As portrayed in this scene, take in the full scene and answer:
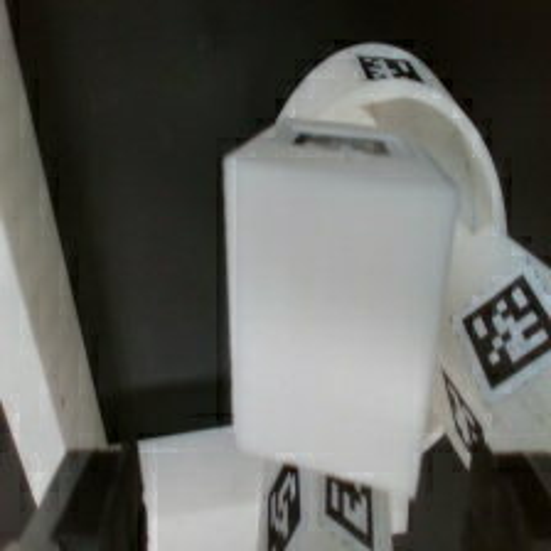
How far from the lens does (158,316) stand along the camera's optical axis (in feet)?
0.62

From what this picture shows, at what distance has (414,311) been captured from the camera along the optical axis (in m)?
0.06

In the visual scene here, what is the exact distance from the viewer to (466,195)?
15.6 centimetres

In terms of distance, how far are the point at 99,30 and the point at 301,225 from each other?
12.4 cm

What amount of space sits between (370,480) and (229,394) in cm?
13.9

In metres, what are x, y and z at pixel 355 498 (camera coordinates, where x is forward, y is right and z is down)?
(0.137, 0.027, 0.045)

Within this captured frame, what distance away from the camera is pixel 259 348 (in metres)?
0.07

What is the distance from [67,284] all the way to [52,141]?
38 millimetres

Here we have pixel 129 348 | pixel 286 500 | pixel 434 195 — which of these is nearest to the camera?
pixel 434 195

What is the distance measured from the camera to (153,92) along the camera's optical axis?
15.7 cm

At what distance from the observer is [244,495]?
0.609 feet

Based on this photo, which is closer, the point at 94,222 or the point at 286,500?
the point at 286,500

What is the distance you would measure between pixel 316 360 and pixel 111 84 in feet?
0.41

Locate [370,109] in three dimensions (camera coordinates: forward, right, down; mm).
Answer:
(135, 32, -32)

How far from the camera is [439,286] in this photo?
6.1cm

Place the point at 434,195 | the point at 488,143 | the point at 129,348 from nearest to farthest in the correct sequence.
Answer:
the point at 434,195
the point at 488,143
the point at 129,348

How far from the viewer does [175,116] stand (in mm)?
161

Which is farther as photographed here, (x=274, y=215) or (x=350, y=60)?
(x=350, y=60)

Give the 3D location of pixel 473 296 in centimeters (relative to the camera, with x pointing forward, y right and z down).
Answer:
(13.2, 6.6, 0.5)

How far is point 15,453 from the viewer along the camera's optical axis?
0.682 ft

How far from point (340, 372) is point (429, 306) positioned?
1.6cm

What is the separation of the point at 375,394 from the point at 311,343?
0.01 metres

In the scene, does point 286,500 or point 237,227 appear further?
point 286,500
